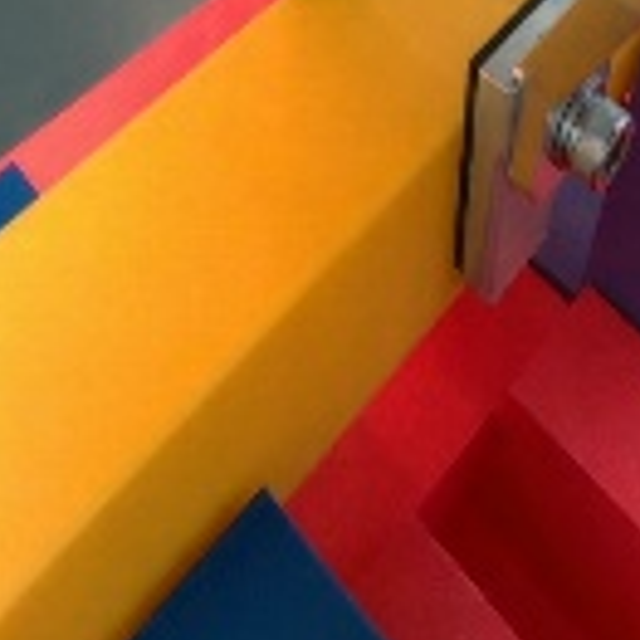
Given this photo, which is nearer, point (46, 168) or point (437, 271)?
point (437, 271)

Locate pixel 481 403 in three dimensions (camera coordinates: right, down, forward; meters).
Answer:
(0.041, 0.016, 0.192)

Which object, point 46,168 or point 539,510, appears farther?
point 46,168

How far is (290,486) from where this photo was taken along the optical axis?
0.125m

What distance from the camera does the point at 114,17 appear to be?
323mm

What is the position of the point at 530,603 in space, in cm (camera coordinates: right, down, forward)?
(5.8, 5.8, 20.5)

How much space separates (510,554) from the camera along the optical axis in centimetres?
21.1

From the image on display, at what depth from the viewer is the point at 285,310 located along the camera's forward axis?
9.9cm

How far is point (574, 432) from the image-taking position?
176mm

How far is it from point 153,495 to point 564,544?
5.19 inches

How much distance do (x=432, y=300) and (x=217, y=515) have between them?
50mm

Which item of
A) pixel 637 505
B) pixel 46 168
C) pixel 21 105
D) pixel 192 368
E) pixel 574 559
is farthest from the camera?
pixel 21 105

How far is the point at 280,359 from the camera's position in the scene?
0.338 ft

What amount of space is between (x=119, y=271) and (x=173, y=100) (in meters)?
0.025

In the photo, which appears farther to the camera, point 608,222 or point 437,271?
point 608,222

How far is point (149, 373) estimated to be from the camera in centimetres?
9.4

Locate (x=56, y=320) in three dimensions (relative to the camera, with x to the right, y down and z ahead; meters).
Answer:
(-0.033, 0.000, 0.098)

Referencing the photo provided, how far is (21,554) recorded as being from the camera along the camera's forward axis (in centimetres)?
8.5

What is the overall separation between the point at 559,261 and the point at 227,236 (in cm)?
13.0

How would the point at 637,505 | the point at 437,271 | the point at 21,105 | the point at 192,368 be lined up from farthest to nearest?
1. the point at 21,105
2. the point at 637,505
3. the point at 437,271
4. the point at 192,368

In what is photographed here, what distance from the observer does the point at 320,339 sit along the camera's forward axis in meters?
0.110

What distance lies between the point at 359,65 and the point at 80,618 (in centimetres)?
7.2

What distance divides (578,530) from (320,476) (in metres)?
0.065
